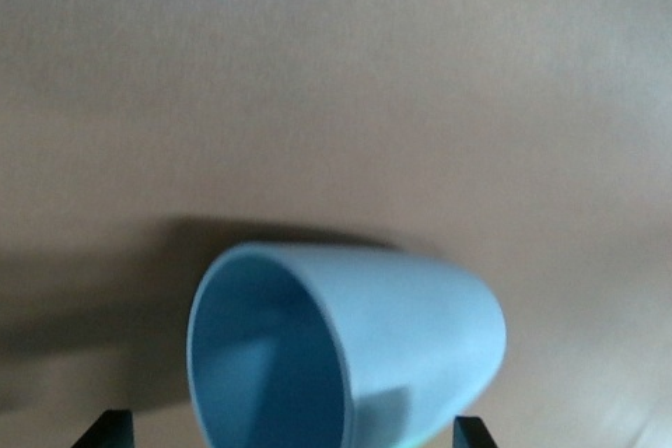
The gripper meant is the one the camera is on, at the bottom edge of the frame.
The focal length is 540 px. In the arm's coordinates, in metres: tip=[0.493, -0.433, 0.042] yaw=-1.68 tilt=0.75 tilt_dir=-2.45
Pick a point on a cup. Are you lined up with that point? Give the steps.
Cup: pixel (297, 416)
Where the gripper would land if it went straight down: (241, 376)
Error right in the picture ≈ 0.014 m
Error up in the picture ≈ -0.019 m
Picture right, in the arm's axes = (cos(yaw), sin(yaw)) = (cos(-1.68), sin(-1.68)) = (-0.109, -0.994)
Picture up, in the arm's axes = (-sin(yaw), cos(yaw)) = (0.994, -0.109)
Move = error right * picture right + error up * picture up = 0.014 * (-0.109, -0.994) + (-0.019) * (0.994, -0.109) = (-0.020, -0.012) m
Goal = tip + move = (0.493, -0.433) + (-0.020, -0.012) = (0.473, -0.445) m
Distance to move = sqrt((-0.020)^2 + (-0.012)^2) = 0.023 m
Lined up (within 0.02 m)? 0.023 >= 0.02, so no
